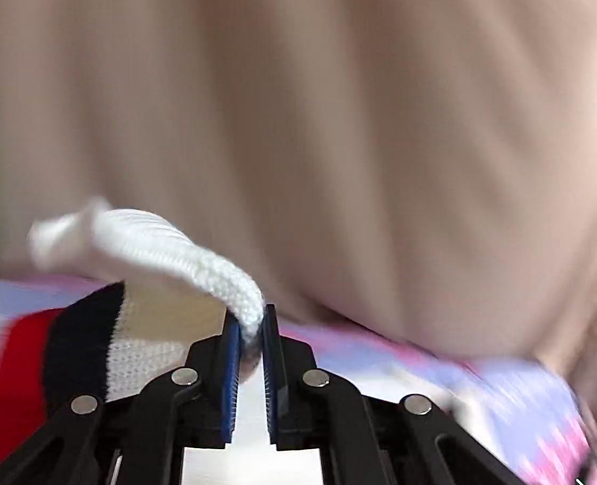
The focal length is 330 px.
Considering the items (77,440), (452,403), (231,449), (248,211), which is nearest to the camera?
(77,440)

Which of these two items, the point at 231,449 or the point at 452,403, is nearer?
the point at 231,449

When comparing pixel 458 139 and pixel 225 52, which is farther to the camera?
pixel 458 139

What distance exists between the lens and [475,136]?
284 mm

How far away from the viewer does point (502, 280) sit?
42.5cm

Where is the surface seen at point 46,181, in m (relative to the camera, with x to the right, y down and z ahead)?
(-0.275, -0.067, 0.283)

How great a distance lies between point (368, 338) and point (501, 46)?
0.426 meters

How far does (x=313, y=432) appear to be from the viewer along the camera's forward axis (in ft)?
0.212

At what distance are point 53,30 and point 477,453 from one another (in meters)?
0.387

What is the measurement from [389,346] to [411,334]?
49mm

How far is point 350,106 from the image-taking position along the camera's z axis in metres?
0.264

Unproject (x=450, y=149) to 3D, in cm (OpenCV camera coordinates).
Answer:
(14.9, -8.7, 28.8)

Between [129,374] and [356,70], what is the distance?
0.888 feet

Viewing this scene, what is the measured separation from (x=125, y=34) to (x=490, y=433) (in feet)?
2.315

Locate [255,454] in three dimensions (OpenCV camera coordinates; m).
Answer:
(-0.034, 0.202, 0.267)

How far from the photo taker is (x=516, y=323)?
519mm

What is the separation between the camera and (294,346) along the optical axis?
3.70 inches

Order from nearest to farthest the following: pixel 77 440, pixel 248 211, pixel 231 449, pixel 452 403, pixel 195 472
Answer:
1. pixel 77 440
2. pixel 195 472
3. pixel 231 449
4. pixel 248 211
5. pixel 452 403

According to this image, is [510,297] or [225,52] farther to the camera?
[510,297]

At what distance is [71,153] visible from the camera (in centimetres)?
27.6

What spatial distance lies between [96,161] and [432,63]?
0.333 metres

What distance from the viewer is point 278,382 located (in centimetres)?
7.7

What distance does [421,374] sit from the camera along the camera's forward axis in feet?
1.587
